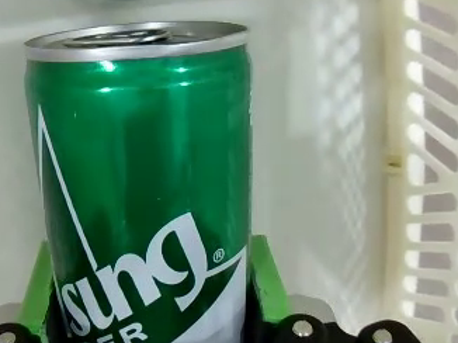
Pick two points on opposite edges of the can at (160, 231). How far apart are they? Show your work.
Real size ~ 4.6 cm
Edge pixels: (46, 235), (249, 228)
Size in the image = sqrt((249 - 46)**2 + (235 - 228)**2) = 203 px
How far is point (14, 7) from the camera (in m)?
0.152
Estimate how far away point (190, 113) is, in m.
0.096
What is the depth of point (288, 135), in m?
0.177
